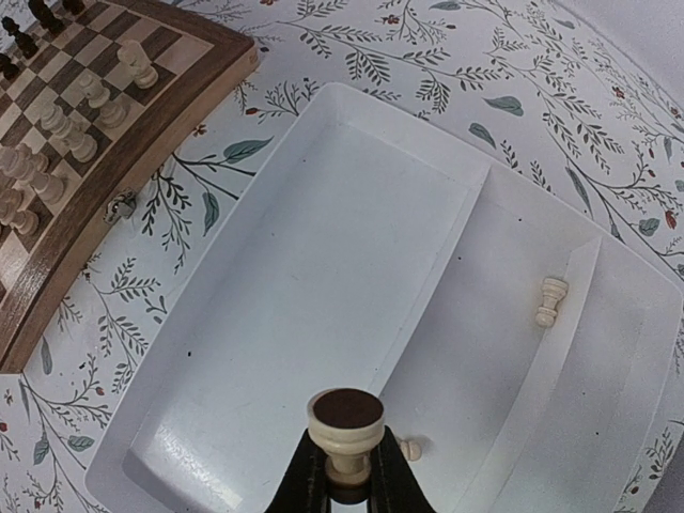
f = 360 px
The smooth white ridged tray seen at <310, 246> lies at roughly 20.1 cm from the camera.
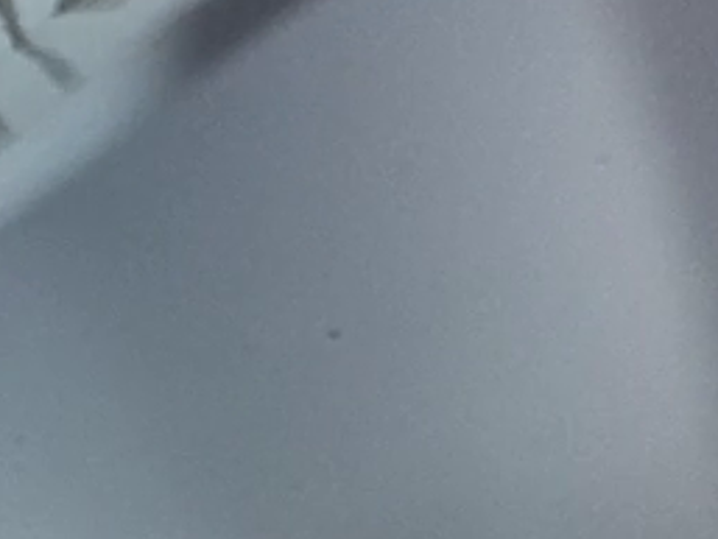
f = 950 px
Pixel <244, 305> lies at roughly 6.6 cm from the camera.
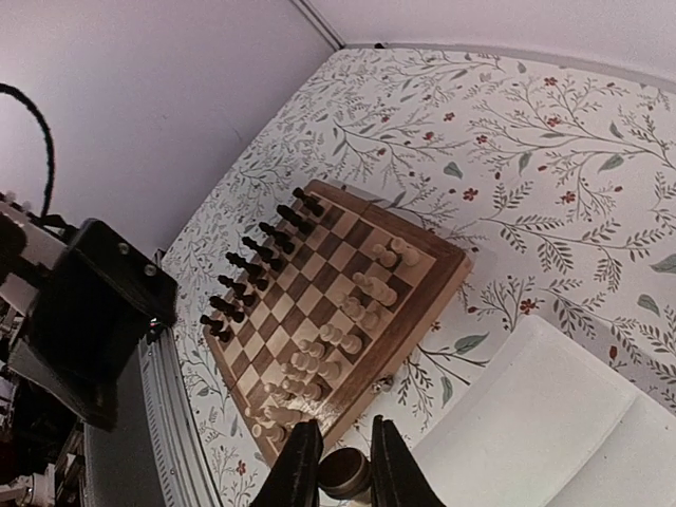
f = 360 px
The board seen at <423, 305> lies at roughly 31.1 cm from the camera.
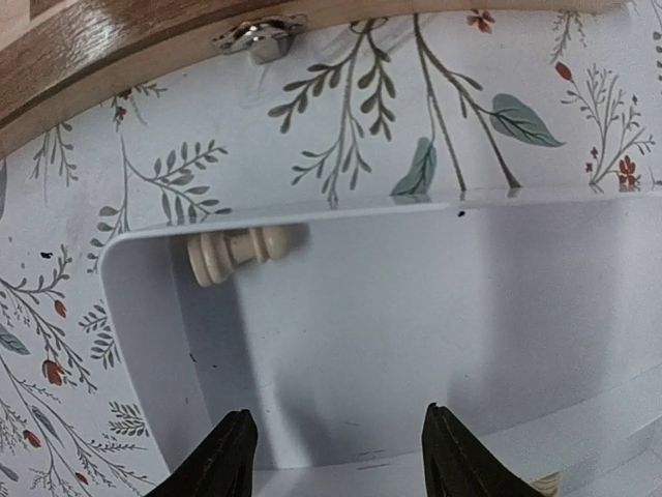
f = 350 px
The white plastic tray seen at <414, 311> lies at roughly 11.0 cm from the camera.
